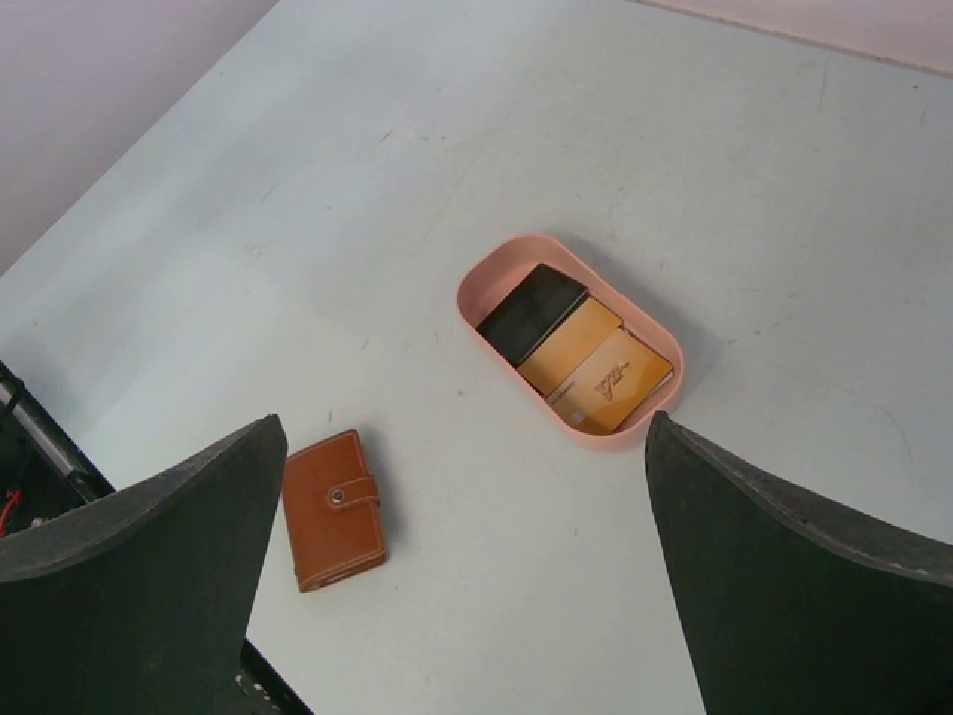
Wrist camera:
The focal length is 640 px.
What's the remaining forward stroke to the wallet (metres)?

0.140 m.

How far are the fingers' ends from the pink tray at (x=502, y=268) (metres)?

0.405 m.

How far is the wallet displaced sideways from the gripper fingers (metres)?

Left by 0.102 m.

